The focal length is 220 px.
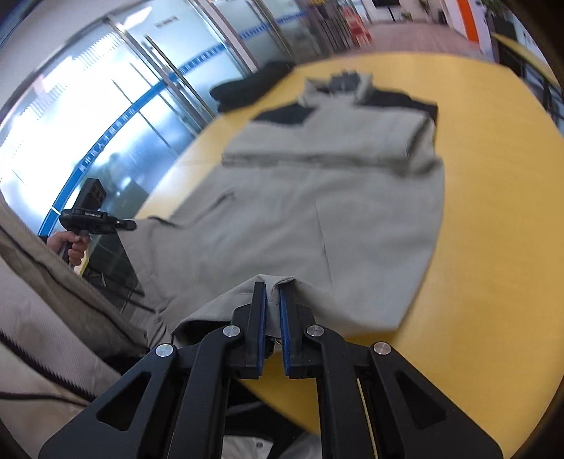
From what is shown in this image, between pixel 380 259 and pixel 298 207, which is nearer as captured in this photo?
pixel 380 259

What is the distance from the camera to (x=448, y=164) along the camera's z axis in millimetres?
216

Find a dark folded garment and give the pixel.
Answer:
(247, 88)

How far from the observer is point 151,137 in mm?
1759

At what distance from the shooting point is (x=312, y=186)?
25.9cm

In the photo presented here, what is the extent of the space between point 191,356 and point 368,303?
152 millimetres

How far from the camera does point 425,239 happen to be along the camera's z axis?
0.18m

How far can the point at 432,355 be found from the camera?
0.438 ft

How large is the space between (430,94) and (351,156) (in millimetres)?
296

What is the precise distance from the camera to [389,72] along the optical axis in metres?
0.40

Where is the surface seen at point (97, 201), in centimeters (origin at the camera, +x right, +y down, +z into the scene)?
(-32.7, -6.0, 30.7)

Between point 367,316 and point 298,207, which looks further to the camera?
point 298,207

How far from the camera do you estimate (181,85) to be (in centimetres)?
171.6

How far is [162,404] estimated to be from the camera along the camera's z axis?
41 millimetres

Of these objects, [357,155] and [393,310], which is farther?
[357,155]

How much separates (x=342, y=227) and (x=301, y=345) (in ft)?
0.54

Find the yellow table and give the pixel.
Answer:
[493,212]

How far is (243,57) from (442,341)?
3.17 m

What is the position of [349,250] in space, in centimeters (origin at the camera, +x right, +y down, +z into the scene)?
(7.4, 1.6, 20.0)
